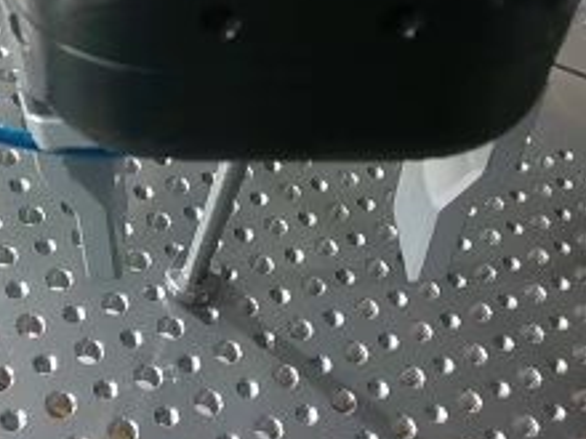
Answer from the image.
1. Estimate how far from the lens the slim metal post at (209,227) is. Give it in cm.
The picture puts the slim metal post at (209,227) at a depth of 24.6 centimeters.
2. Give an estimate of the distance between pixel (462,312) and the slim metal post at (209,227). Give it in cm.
Measured point to point, pixel (462,312) and the slim metal post at (209,227) are 10.6 centimeters apart.
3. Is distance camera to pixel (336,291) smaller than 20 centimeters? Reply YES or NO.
NO
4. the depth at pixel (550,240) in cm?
Relative to the camera, pixel (550,240) sits at a depth of 34.3 centimeters.
